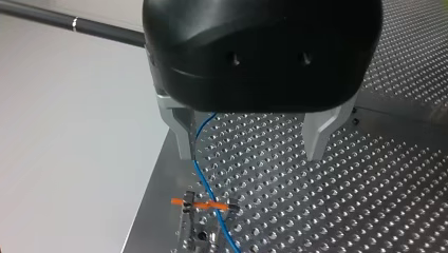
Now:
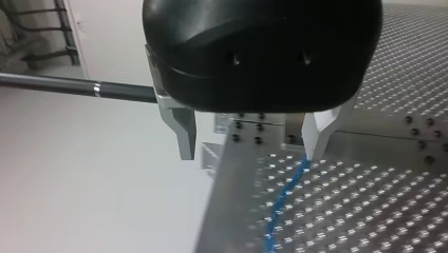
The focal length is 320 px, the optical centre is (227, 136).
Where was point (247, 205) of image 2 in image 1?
[196, 136]
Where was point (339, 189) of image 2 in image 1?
[266, 131]
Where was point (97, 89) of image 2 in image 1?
[74, 24]
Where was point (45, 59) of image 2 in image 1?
out of view
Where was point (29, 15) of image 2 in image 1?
out of view
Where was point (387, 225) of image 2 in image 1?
[292, 158]
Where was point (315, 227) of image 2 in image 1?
[242, 155]
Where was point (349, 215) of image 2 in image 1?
[268, 149]
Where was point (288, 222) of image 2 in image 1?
[224, 150]
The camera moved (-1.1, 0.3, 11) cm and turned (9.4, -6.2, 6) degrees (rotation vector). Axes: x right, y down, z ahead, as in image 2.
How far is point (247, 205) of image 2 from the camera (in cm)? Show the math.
In image 1: (196, 136)
Lens distortion: small
With the camera's turn undone = (196, 136) rotated by (-9.4, 6.2, -6) degrees = (233, 190)
Parallax in y = 190 - 205 = -15 px
Pixels from centre = 190 - 136 = 54 px
Depth = (focal length * move down - pixels from centre * move ahead) / parallax = (320 * 0.3 - 54 * 11) / (-15) = (96 - 594) / (-15) = -498 / (-15) = 33.2 cm
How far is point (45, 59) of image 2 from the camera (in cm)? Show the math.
In image 1: out of view, so can't triangulate
Depth by eye ≈ 202.6 cm
